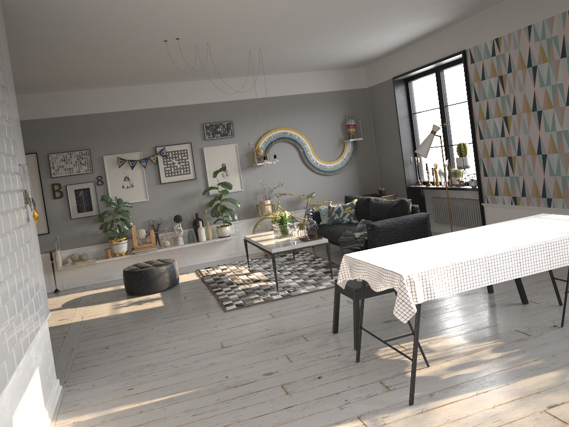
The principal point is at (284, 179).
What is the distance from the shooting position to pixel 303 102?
8697 millimetres

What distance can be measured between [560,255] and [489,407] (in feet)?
3.55

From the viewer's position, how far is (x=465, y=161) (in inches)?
266

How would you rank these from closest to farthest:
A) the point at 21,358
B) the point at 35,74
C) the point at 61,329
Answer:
the point at 21,358, the point at 61,329, the point at 35,74

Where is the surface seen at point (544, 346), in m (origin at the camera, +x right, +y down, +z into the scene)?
(1.81, 1.16, 3.42)

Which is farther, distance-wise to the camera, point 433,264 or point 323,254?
point 323,254

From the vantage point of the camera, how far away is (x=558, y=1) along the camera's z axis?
502 cm

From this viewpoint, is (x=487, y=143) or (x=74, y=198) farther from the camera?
(x=74, y=198)

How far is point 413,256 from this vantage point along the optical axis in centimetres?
323

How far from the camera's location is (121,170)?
776cm

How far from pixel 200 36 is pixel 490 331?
409cm

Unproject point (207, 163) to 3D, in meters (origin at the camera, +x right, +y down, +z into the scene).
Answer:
(-1.28, -0.28, 8.16)

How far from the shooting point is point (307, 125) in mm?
8726

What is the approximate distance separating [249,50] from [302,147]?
2.60 meters

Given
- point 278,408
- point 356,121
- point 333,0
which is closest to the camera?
point 278,408

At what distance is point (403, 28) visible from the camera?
6391 millimetres

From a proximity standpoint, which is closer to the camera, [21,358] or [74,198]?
[21,358]

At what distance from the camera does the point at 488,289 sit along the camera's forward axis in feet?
15.3

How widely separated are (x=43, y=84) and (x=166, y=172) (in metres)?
2.18

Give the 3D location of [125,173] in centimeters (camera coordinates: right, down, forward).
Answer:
(-251, -10, 778)

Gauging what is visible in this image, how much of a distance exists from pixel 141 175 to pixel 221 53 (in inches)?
102

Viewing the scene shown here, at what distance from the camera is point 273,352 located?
13.0 ft

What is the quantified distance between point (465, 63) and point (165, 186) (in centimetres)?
485
